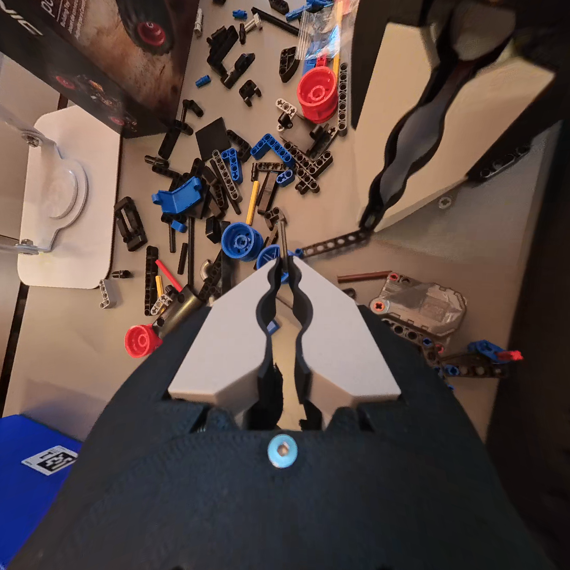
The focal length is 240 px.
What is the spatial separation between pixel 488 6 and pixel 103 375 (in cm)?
37.8

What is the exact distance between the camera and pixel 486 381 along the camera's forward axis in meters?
0.155

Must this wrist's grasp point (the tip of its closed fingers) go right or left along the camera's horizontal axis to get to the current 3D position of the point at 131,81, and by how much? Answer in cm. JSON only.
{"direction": "left", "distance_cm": 13.1}

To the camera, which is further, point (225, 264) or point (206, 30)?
point (206, 30)

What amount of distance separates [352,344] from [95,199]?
0.334 m

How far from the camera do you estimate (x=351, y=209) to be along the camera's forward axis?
0.620ft

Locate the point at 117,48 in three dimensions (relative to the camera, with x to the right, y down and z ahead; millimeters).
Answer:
(-133, -187, 190)

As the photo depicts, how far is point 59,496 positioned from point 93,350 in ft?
0.930

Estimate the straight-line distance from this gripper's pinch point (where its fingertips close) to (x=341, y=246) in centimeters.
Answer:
5.6

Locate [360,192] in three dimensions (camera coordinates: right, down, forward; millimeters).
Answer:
(48, -58, 150)

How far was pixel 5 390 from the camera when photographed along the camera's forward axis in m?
0.322

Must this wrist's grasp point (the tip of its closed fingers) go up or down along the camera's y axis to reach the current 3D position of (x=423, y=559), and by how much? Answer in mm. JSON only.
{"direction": "down", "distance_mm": 58}

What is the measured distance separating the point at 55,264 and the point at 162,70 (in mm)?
251

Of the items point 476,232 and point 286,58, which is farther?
point 286,58

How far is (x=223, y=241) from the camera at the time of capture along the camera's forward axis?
0.659 feet

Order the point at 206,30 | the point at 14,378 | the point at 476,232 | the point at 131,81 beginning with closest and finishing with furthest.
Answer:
the point at 476,232
the point at 131,81
the point at 206,30
the point at 14,378

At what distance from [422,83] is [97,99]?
0.873 ft

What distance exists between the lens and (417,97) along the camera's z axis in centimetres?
10.7

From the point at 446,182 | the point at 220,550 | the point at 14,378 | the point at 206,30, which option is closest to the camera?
the point at 220,550

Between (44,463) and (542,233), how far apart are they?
0.438m

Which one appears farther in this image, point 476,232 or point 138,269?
point 138,269

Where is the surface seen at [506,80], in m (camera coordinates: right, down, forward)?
(0.083, -0.077, 0.090)

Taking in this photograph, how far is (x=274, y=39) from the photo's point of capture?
0.717 ft

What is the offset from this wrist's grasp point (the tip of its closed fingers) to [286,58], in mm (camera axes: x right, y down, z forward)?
(1, -179, 54)

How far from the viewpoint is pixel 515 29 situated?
81mm

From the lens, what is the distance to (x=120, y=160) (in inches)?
10.76

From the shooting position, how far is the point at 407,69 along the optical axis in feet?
0.336
